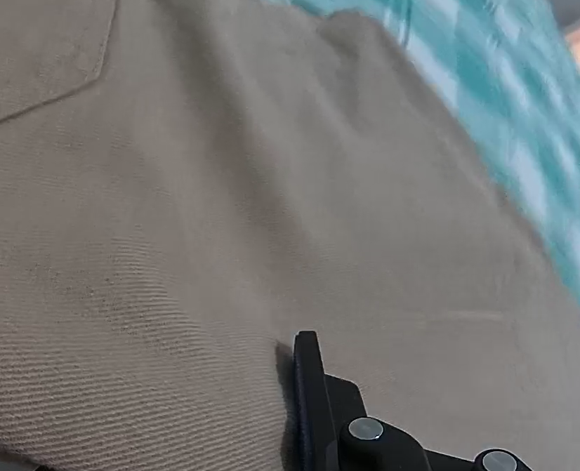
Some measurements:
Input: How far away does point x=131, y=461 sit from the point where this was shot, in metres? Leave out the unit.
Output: 0.062
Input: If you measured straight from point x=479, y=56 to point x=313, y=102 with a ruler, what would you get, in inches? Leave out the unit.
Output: 13.6
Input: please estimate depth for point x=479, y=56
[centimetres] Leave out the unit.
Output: 43.2
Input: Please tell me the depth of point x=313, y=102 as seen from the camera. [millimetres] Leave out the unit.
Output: 194
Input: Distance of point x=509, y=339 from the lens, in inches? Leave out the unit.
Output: 9.5
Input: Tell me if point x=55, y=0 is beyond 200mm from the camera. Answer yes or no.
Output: no
